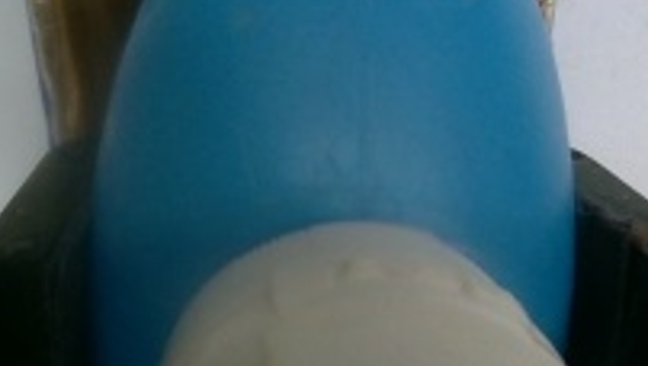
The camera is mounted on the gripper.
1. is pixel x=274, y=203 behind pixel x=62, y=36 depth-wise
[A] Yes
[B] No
B
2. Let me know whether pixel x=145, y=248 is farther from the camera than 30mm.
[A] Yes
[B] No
A
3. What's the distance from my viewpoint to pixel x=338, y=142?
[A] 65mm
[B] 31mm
A
